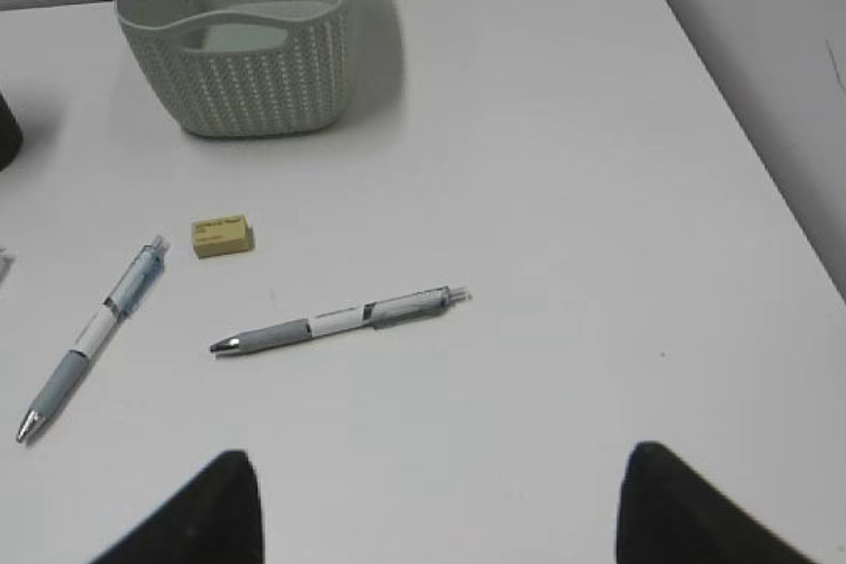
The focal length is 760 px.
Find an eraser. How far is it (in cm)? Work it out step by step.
Location: (223, 235)
Edge pixels: (192, 241), (251, 231)
Size in pixels = √((251 - 192)² + (241 - 231)²) = 60 px
Actual size ≈ 3.5 cm
Distance = focal length · actual size / size in pixels = 760 · 3.5 / 60 = 44.3 cm
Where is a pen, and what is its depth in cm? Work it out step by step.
Location: (120, 303)
Edge pixels: (18, 441), (166, 240)
Size in pixels = √((166 - 18)² + (441 - 240)²) = 250 px
Actual size ≈ 14.7 cm
Distance = focal length · actual size / size in pixels = 760 · 14.7 / 250 = 44.7 cm
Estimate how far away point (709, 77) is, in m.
0.568
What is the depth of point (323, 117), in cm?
52.6
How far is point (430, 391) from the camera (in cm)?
40.3
